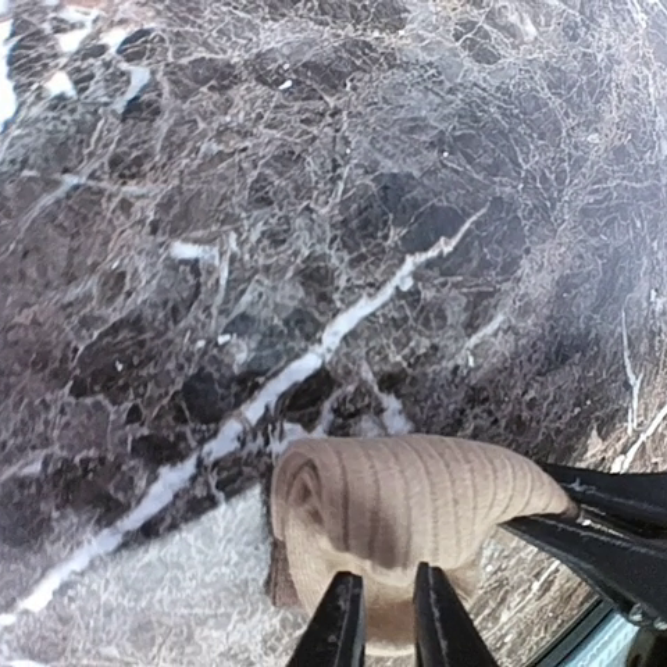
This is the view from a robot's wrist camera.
Input: What forward advance puts the fingertips level with the roll at (391, 514)?
Output: 16 mm
Input: Where do I need to move, side to side and up and down, to be pointing at the roll at (391, 514)?
Output: right: 0 mm and up: 7 mm
